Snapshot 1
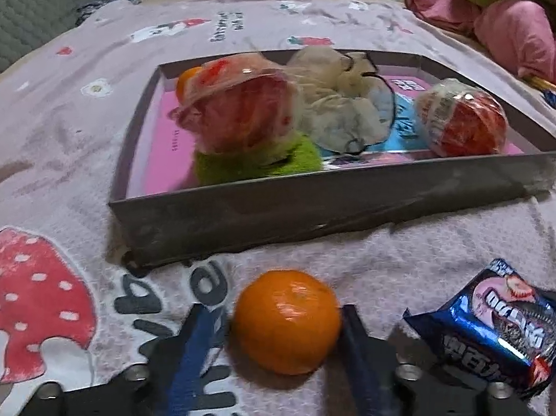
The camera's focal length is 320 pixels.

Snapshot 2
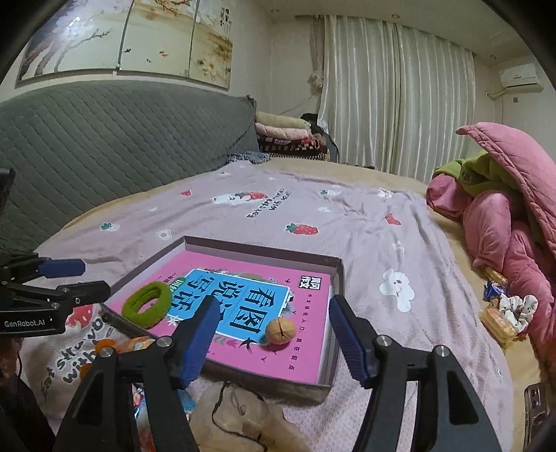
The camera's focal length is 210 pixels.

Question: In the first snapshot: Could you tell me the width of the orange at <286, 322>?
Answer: 1.5 inches

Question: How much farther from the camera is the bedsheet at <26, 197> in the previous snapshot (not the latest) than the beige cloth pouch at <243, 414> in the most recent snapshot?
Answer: 2.3 inches

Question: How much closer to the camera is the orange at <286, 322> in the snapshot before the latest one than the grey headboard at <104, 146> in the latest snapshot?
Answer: 18.8 inches

